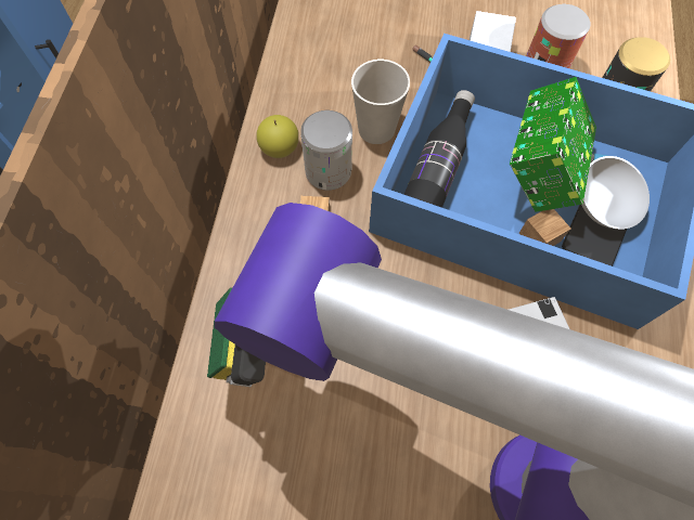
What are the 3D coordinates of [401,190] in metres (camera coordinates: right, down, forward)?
(0.085, -0.109, 0.893)

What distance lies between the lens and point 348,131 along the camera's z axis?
0.808 metres

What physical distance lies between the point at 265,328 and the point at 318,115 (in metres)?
0.463

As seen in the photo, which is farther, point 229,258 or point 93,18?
point 229,258

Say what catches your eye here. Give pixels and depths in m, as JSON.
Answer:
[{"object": "bowl", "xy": [615, 193], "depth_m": 0.872}, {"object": "cup", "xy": [378, 89], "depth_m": 0.905}, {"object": "bottle", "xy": [441, 154], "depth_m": 0.848}, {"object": "can", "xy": [326, 148], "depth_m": 0.796}]

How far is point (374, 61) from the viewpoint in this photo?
857mm

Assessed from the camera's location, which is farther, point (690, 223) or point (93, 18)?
point (690, 223)

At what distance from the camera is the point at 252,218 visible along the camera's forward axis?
2.870 feet

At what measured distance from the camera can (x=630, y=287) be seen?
2.360ft

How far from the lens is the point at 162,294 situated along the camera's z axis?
2.568 ft

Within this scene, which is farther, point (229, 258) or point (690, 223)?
point (229, 258)

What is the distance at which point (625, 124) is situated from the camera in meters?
0.879

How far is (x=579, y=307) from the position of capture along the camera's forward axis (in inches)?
32.06

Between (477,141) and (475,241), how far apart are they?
0.238 m

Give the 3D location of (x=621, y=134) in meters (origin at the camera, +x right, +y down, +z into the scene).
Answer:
(0.425, -0.194, 0.900)

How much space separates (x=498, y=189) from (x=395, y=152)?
0.676ft

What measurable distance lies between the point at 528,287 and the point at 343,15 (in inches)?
23.69

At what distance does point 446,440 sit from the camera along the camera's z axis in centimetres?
74.3
